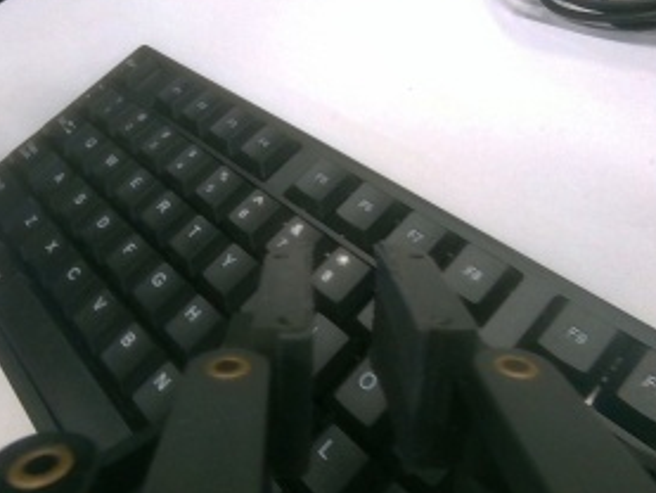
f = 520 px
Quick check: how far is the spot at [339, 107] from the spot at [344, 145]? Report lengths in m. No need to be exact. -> 0.02 meters
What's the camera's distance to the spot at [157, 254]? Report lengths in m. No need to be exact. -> 0.16 meters
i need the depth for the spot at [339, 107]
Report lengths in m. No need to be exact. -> 0.21 meters
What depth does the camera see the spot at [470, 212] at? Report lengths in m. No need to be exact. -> 0.17 meters
